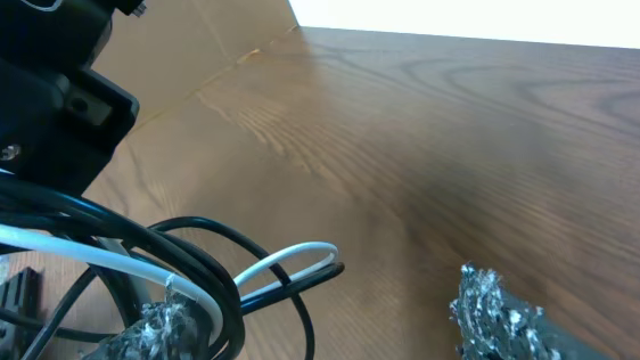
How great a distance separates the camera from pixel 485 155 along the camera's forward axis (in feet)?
1.252

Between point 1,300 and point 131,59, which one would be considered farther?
point 131,59

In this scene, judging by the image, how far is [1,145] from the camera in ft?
0.360

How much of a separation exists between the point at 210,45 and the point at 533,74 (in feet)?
2.370

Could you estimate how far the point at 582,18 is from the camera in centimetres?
43.5

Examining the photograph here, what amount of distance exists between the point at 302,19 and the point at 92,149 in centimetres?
92.4

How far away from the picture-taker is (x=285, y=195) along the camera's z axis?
465 mm

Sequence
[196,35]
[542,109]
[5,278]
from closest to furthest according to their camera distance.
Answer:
[542,109] < [5,278] < [196,35]

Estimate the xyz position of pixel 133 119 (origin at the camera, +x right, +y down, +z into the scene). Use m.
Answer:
(-0.076, -0.025, 0.151)

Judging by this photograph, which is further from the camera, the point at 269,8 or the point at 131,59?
the point at 269,8

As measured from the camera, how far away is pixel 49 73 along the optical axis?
0.398 feet

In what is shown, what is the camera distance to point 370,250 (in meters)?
0.350

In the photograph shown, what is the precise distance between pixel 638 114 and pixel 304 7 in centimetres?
77.3

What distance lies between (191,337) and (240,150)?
21.08 inches

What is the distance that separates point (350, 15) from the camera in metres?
0.796

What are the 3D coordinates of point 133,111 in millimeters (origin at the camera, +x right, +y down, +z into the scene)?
(-76, -28, 151)

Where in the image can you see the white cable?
[296, 248]

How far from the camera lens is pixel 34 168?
0.143 m
